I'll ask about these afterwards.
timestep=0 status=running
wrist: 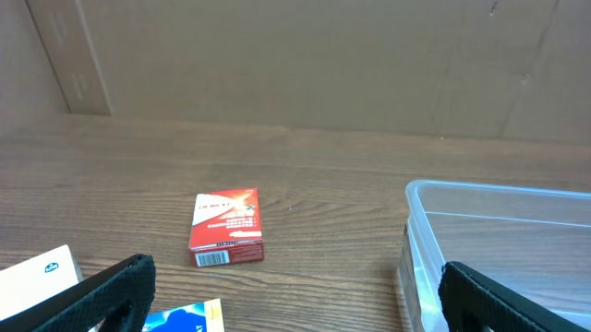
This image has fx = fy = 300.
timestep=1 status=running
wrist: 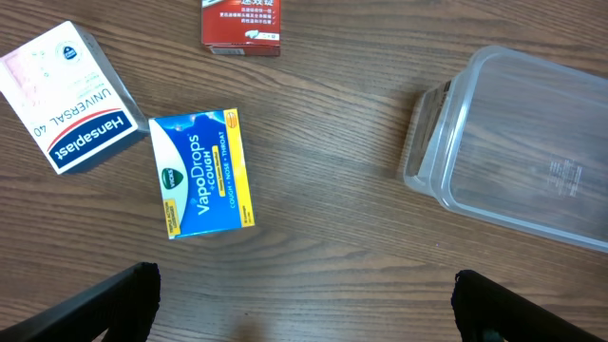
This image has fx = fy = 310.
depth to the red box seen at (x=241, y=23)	27.7 cm.
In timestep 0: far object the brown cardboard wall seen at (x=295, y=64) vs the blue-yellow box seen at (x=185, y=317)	The brown cardboard wall.
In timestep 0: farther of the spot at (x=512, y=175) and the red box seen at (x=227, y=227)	The spot at (x=512, y=175).
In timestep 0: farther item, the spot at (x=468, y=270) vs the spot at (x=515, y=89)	The spot at (x=515, y=89).
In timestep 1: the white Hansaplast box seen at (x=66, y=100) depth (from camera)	26.0 cm.
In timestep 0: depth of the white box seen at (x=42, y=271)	24.6 cm.
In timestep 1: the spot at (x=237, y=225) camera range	28.8 cm.
